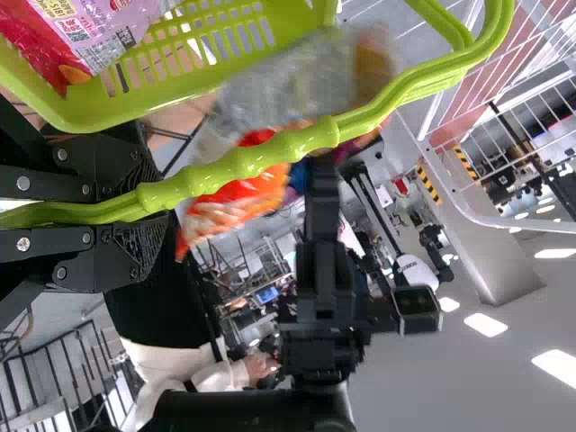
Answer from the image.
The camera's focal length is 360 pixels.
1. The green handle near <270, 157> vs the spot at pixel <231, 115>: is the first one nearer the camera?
Yes
